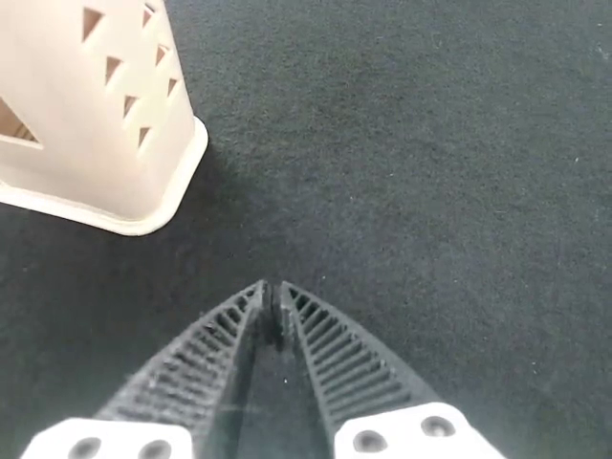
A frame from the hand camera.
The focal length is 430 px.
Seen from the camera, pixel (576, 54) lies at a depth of 239 mm.
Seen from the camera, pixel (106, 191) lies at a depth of 164 mm.
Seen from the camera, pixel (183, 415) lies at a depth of 84 mm.
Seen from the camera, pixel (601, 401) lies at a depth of 158 mm.
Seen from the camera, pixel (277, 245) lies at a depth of 184 mm.
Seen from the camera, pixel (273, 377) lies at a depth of 149 mm.
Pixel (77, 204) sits 182 mm from the camera.
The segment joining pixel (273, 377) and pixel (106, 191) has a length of 92 mm.
